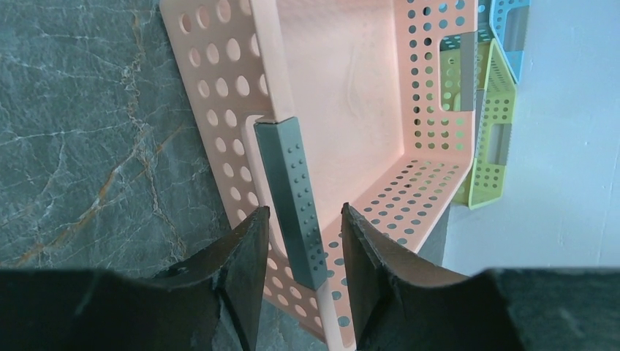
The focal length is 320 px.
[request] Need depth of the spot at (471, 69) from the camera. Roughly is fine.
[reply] The camera is 32cm from the spot at (471, 69).
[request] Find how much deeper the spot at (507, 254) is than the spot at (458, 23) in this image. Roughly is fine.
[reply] Something like 29cm.
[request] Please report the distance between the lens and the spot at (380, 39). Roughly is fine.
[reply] I'd estimate 33cm.
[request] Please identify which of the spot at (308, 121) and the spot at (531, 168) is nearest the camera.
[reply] The spot at (308, 121), I think.
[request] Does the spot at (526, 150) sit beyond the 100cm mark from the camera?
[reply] No
